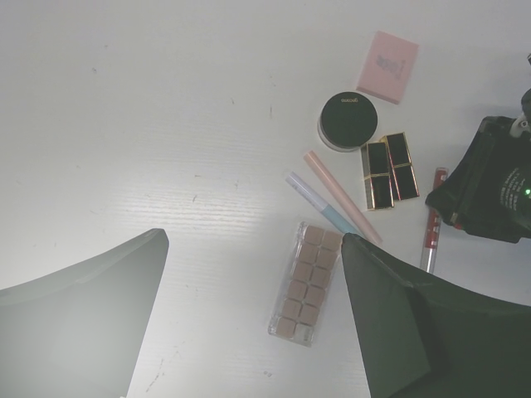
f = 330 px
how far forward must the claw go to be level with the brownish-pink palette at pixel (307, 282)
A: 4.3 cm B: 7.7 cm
B: 7.7 cm

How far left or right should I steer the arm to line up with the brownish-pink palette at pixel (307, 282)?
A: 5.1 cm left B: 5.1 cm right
B: 5.1 cm right

